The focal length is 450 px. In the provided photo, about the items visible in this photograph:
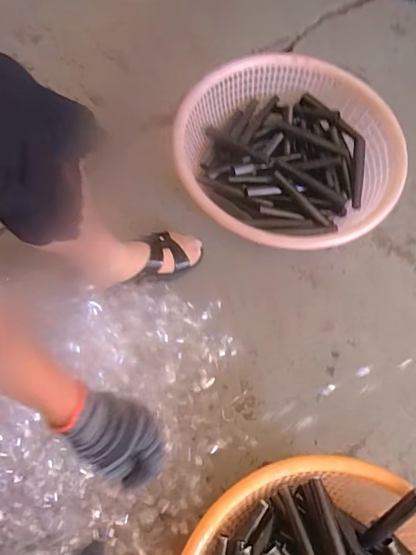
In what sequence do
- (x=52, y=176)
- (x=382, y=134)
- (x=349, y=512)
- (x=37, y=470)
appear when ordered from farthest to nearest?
1. (x=382, y=134)
2. (x=349, y=512)
3. (x=37, y=470)
4. (x=52, y=176)

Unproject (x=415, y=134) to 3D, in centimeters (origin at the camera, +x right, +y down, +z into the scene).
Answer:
(45.8, -31.5, 99.1)

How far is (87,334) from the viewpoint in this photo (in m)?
0.667

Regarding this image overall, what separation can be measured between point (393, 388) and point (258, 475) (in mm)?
316

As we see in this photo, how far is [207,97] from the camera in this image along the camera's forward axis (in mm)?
847

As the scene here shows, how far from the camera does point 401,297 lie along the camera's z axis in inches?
32.55

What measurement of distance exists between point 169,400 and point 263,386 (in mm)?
160

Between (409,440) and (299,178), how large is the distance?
501 mm

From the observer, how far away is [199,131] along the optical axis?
0.863 metres

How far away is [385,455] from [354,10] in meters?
1.021

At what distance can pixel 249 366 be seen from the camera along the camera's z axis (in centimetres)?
75.4

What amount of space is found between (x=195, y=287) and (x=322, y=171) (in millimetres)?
327

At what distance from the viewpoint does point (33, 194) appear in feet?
1.459

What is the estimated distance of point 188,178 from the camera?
2.457 ft

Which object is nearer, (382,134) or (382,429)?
(382,429)

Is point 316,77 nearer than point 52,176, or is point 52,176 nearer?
point 52,176

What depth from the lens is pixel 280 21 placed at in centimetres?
105.5

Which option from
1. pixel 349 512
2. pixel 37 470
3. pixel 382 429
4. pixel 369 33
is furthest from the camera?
pixel 369 33

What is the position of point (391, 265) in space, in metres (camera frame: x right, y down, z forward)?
(0.348, -0.023, 0.850)

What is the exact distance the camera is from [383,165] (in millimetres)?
828

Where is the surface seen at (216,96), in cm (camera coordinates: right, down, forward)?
(1.5, -34.6, 86.2)

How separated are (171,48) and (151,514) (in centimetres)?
103.2

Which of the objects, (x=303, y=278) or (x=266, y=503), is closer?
(x=266, y=503)
